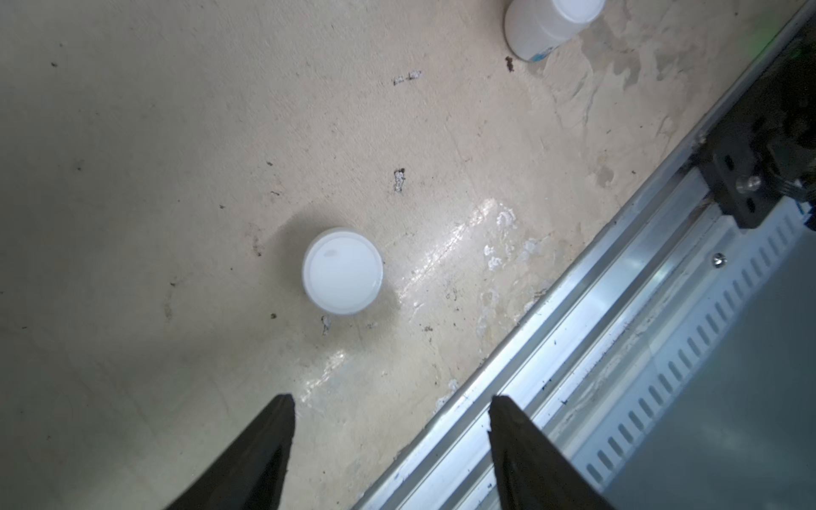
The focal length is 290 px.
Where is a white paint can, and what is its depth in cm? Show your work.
Location: (341, 261)
Edges: (321, 308), (362, 236)
Span in pixels = sqrt((362 - 321)**2 + (308 - 236)**2) = 83 px
True span ~ 3.1 cm
Depth = focal length * true span / span in pixels = 290 * 3.1 / 83 = 10.8 cm
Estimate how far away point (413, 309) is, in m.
0.156
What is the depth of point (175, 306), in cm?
12.9
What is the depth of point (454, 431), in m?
0.168
